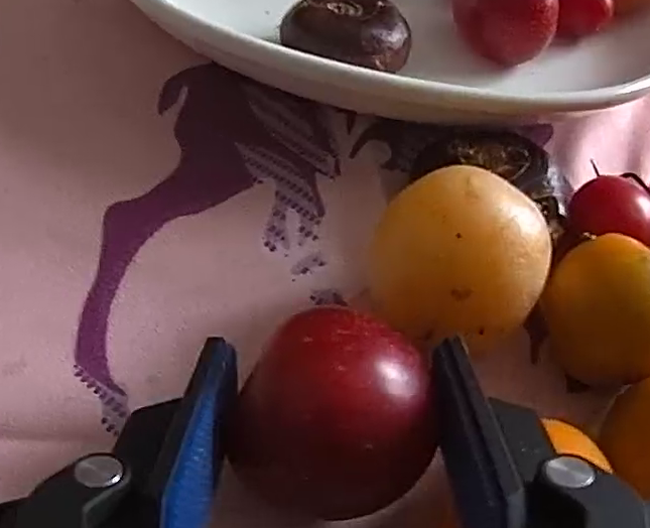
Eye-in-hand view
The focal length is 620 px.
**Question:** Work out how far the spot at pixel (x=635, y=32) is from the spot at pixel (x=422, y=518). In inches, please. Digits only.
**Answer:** 8.2

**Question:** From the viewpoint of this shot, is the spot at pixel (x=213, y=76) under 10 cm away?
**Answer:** no

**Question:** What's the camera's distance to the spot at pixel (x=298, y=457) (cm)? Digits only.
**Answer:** 10.4

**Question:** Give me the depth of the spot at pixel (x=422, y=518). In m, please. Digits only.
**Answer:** 0.127

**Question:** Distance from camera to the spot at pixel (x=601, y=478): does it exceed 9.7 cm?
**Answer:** no

